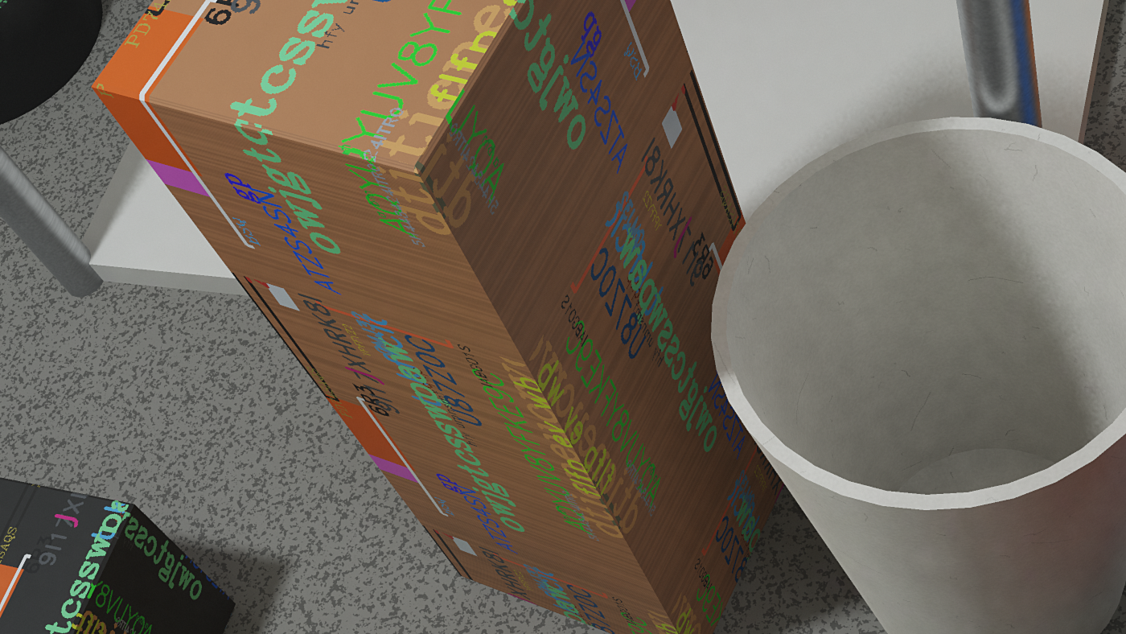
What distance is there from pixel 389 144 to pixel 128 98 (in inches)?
2.10

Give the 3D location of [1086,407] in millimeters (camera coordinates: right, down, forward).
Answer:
(117, 20, 407)

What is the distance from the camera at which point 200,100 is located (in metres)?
0.300

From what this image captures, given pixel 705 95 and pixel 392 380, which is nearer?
pixel 392 380

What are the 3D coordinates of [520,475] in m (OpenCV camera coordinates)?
(-0.009, 0.033, 0.378)

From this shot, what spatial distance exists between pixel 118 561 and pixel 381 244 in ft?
0.526

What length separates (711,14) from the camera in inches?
21.16

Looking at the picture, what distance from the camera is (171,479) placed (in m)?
0.511

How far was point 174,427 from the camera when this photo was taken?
521mm

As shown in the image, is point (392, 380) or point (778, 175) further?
point (778, 175)

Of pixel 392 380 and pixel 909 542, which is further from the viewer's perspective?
pixel 392 380

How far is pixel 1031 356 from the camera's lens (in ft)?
1.342

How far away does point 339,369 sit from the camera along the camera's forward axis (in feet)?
1.231

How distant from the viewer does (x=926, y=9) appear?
20.30 inches

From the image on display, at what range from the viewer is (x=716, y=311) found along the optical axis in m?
0.354

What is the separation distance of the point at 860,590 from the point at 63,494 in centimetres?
19.2

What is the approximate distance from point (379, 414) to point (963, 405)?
140 mm
